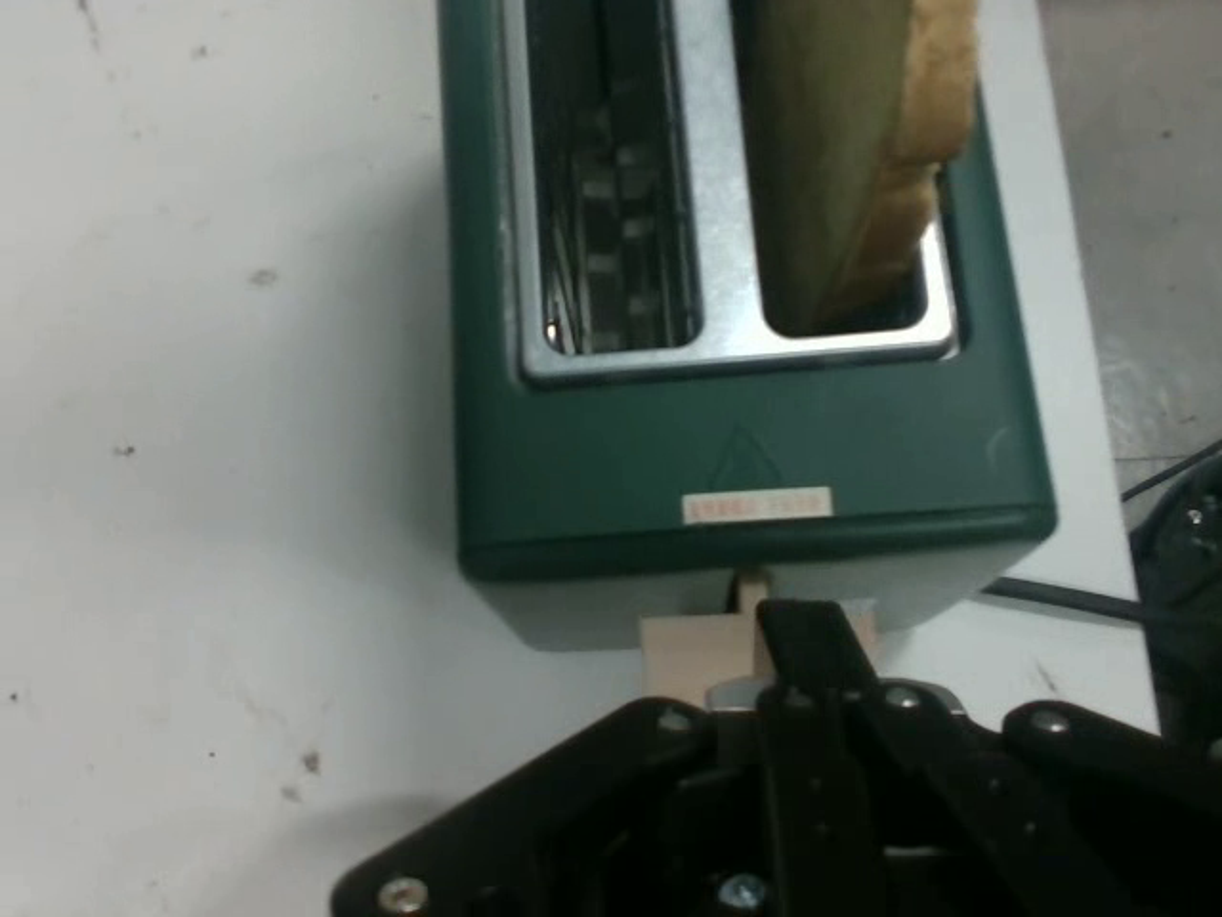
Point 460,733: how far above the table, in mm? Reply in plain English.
It's 0 millimeters up.
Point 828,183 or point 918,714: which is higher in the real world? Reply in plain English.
Point 918,714 is higher.
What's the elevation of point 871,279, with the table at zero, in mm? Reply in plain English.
It's 152 millimeters up.
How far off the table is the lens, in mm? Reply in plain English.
The camera is at 391 millimeters.
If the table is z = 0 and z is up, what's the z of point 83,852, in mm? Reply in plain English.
Its height is 0 millimeters.
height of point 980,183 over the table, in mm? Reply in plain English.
It's 157 millimeters up.
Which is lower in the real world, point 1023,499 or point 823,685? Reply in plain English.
Point 1023,499 is lower.
